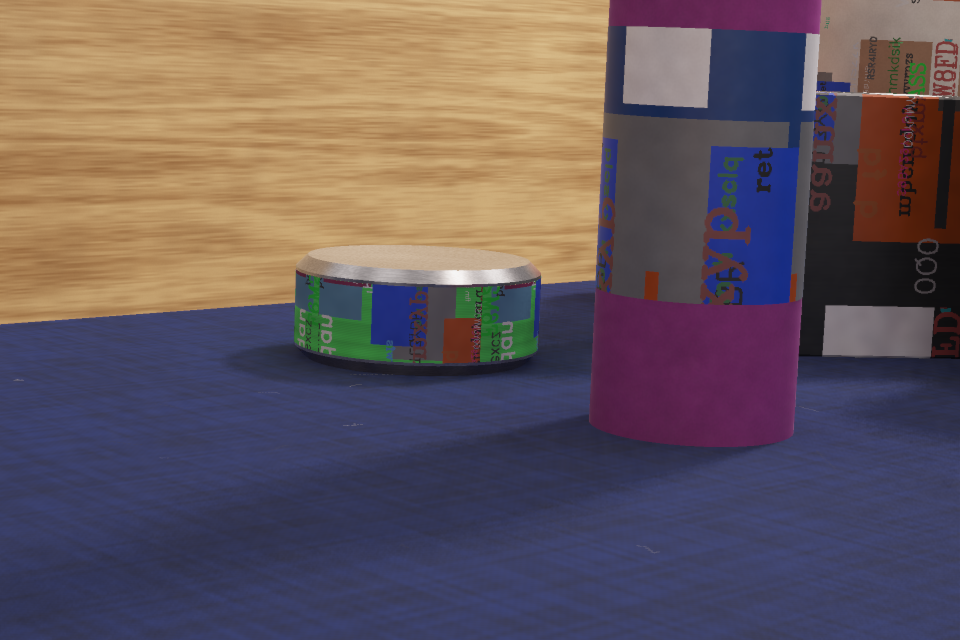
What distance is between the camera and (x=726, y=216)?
51.4 centimetres

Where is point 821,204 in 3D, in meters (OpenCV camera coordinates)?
(0.124, -0.042, 0.682)

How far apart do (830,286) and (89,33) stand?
1.761 ft

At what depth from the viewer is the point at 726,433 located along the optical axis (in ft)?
1.72

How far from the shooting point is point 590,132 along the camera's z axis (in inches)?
52.97

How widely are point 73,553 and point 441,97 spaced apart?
0.88 metres

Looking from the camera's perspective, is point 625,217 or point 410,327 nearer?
point 625,217

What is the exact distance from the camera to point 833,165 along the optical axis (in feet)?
2.23

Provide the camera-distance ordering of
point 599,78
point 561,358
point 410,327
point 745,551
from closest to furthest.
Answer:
1. point 745,551
2. point 410,327
3. point 561,358
4. point 599,78

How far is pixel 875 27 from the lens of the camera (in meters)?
0.80

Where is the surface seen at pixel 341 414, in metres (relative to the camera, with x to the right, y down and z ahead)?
(-0.040, 0.028, 0.548)

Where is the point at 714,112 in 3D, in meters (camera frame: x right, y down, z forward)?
(0.064, -0.056, 0.510)

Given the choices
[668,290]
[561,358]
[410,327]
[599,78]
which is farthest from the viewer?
[599,78]

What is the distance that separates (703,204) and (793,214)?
0.03m

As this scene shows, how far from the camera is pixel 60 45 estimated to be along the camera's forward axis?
3.458 ft

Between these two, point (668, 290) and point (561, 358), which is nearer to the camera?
point (668, 290)

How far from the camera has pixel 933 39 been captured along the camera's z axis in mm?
797

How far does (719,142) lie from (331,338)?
0.551ft

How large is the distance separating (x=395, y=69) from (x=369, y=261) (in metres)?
0.60

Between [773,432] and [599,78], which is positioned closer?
[773,432]

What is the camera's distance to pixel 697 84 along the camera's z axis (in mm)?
509

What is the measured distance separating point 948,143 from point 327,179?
574 mm

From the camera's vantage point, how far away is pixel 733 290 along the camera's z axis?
1.696ft
